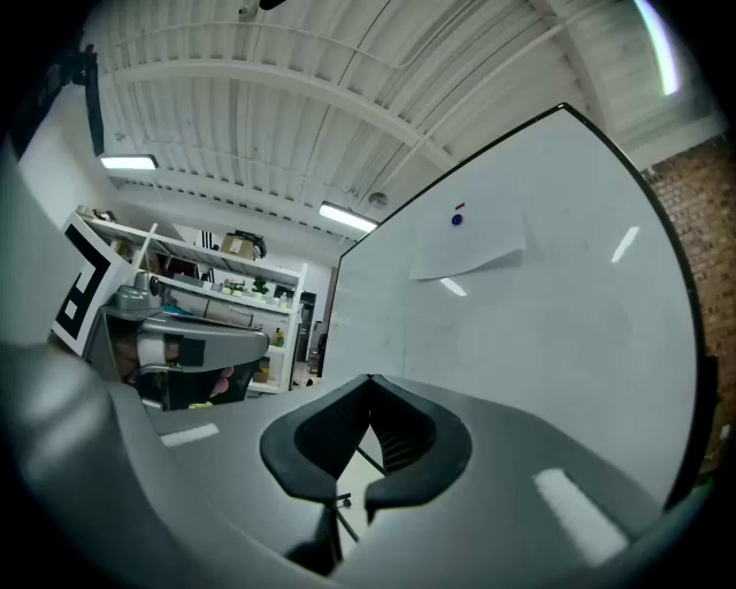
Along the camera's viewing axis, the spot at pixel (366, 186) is 1843mm out.
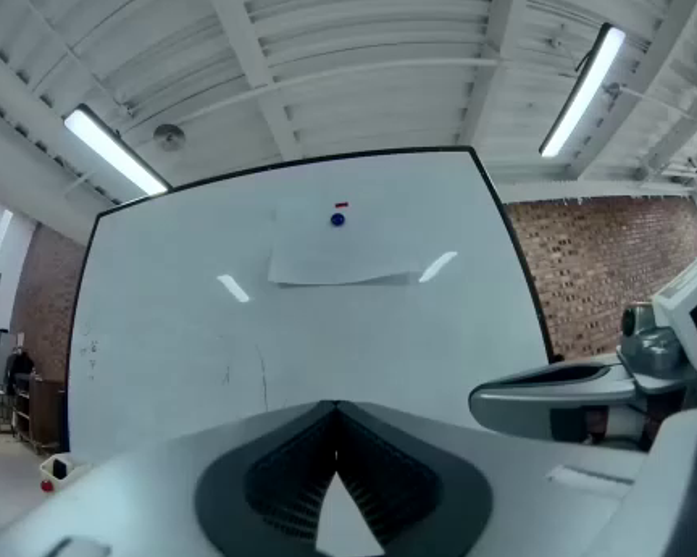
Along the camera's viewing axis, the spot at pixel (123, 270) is 472mm out.
